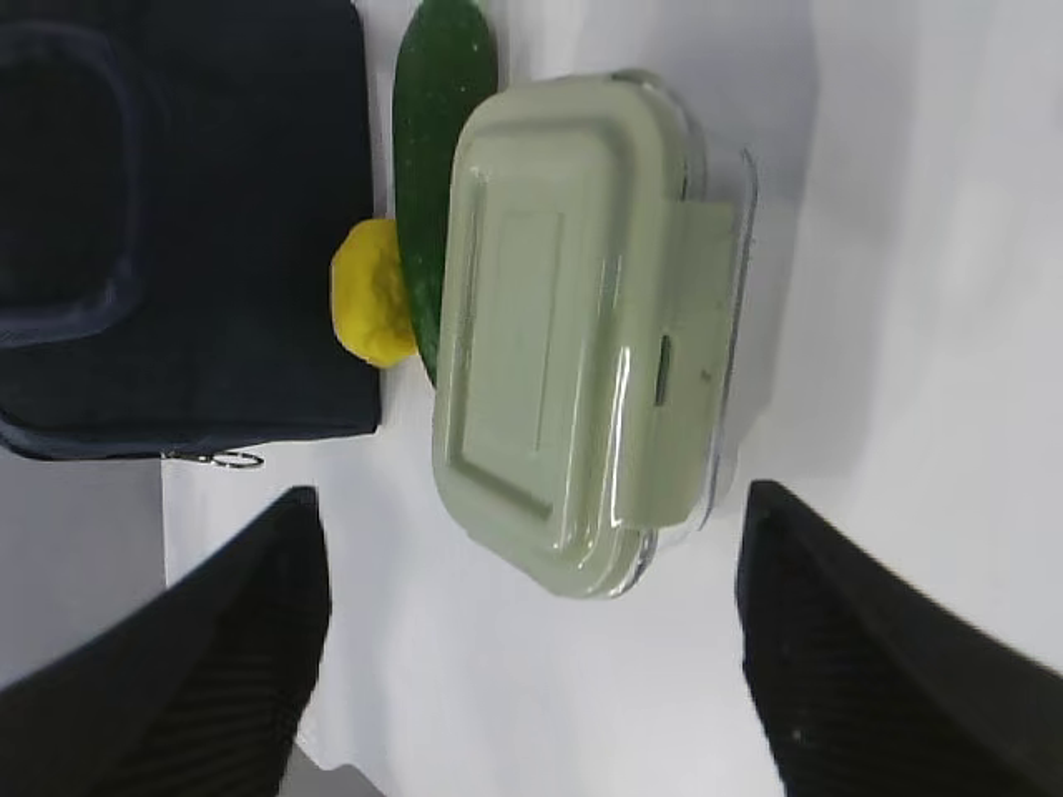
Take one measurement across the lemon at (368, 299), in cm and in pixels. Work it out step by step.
True size: about 6.7 cm
Opposite edges: (356, 226), (380, 368)
Size in the image = sqrt((380 - 356)^2 + (368 - 226)^2) = 144 px
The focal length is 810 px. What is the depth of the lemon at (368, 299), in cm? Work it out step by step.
Distance from the camera = focal length * true size / size in the image = 810 * 6.7 / 144 = 37.7 cm
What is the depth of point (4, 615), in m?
1.135
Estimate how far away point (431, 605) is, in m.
0.416
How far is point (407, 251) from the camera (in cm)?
33.6
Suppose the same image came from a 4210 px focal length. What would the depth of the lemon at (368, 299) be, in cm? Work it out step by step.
Distance from the camera = focal length * true size / size in the image = 4210 * 6.7 / 144 = 195.9 cm
